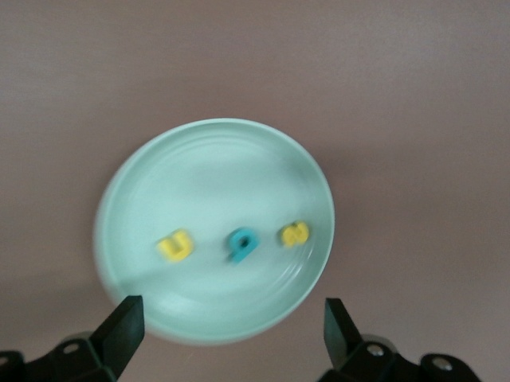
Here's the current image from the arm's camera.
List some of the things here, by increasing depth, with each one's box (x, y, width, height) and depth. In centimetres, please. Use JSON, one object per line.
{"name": "yellow letter", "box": [157, 229, 37, 33], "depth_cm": 27.1}
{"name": "light green plate", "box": [95, 119, 239, 225], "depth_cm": 28.4}
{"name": "blue letter", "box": [229, 228, 30, 35], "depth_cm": 28.8}
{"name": "yellow letter", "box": [280, 221, 29, 27], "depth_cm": 29.3}

